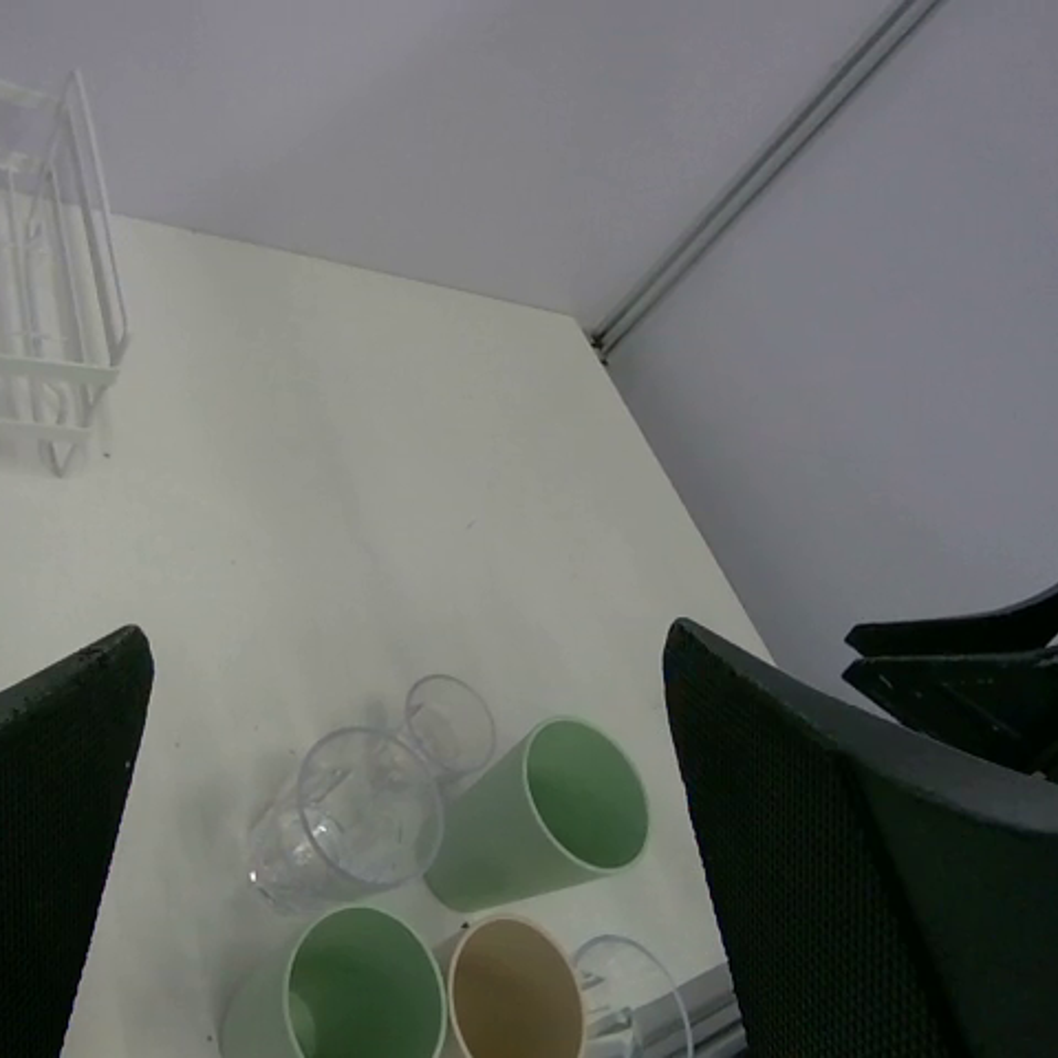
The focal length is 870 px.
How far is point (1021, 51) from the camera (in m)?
0.761
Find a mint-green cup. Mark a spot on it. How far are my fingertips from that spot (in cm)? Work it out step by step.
Where the fingertips would meet: pixel (399, 640), depth ≈ 14.9 cm
Mint-green cup: pixel (580, 825), depth ≈ 50.5 cm
Forward = object depth − fingertip depth = 50.5 − 14.9 = 35.6 cm
Right of the fingertips ≈ 10.2 cm
Down from the fingertips ≈ 15.3 cm
Distance = √(forward² + right² + down²) = √(35.6² + 10.2² + 15.3²) = 40.1 cm
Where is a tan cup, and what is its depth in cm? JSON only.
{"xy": [512, 981], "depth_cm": 43.3}
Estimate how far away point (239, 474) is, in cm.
63.8
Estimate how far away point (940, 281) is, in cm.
81.5
